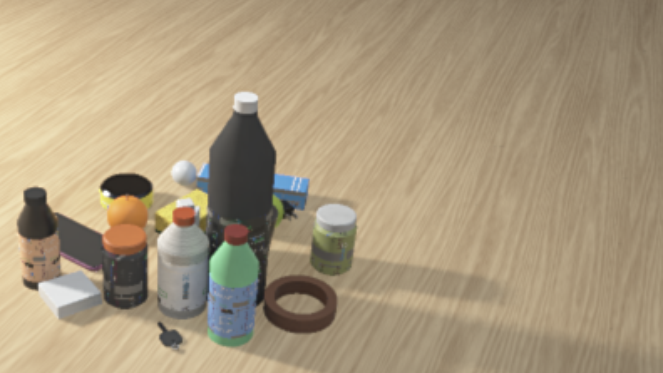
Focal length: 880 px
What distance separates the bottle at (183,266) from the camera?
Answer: 1.16 meters.
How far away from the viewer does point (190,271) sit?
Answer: 1.17 meters.
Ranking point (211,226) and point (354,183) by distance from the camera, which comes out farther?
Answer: Point (354,183).
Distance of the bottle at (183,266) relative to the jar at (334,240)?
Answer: 0.24 meters.
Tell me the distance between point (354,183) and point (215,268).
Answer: 0.51 meters.
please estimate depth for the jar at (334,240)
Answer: 1.29 meters.
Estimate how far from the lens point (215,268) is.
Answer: 1.12 meters.
